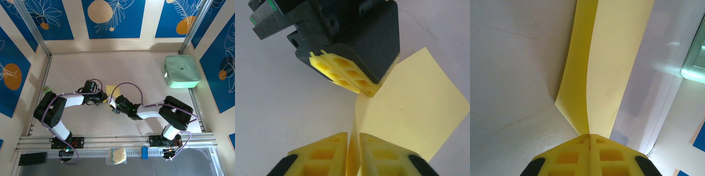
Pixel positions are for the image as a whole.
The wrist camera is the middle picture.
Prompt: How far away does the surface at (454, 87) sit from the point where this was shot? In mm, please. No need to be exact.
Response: ~197 millimeters

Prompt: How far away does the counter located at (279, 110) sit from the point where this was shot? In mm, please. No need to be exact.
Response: ~131 millimeters

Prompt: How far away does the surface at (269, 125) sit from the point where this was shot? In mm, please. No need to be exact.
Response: ~124 millimeters

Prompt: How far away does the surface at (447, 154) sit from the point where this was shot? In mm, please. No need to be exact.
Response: ~153 millimeters

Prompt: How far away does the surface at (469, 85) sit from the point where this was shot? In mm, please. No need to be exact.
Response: ~205 millimeters

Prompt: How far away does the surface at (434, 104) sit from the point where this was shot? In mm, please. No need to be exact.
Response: ~176 millimeters

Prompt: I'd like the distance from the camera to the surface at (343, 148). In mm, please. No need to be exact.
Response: ~71 millimeters

